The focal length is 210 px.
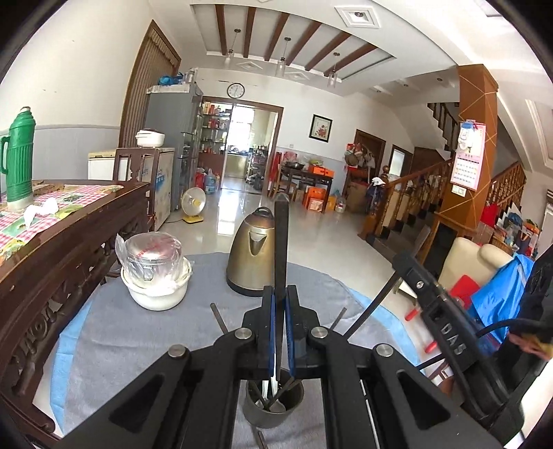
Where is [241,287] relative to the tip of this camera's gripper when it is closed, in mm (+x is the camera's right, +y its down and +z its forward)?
(-89, 101, 418)

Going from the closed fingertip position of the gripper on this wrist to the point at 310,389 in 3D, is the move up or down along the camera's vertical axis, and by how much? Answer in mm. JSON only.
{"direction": "down", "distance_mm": 253}

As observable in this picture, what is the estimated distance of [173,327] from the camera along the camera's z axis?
392 millimetres

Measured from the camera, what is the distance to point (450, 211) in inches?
59.36

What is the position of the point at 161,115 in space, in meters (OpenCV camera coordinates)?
(-1.397, -1.484, 2.012)

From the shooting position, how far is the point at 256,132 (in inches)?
156.77

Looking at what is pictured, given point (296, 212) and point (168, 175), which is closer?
point (168, 175)

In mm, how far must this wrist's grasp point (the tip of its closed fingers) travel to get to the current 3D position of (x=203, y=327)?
368

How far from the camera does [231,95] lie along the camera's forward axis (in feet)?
11.188

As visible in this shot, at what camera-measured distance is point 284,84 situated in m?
3.432

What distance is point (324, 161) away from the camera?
4240mm

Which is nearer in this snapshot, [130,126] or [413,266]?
[413,266]

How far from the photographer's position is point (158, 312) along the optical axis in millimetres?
419

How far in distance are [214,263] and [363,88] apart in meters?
4.004

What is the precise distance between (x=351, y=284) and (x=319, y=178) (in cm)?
249.8

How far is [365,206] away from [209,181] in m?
3.178

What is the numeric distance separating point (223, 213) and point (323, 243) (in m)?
1.377

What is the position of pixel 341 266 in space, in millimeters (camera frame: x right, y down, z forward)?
(673, 307, 2084)

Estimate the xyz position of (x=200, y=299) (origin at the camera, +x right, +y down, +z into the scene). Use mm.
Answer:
(-189, 160, 498)

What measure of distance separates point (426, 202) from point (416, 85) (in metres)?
2.052

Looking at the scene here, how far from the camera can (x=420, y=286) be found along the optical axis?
11.4 cm

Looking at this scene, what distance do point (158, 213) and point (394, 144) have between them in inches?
200.74

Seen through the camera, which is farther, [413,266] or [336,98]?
[336,98]

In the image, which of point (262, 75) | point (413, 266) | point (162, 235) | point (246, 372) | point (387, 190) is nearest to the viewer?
point (246, 372)

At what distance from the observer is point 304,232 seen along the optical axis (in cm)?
277.3

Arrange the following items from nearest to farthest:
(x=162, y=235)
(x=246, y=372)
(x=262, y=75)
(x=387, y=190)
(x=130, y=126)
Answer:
(x=246, y=372), (x=162, y=235), (x=130, y=126), (x=387, y=190), (x=262, y=75)

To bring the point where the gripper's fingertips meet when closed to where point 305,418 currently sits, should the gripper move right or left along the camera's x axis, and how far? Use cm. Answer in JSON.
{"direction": "right", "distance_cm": 5.2}
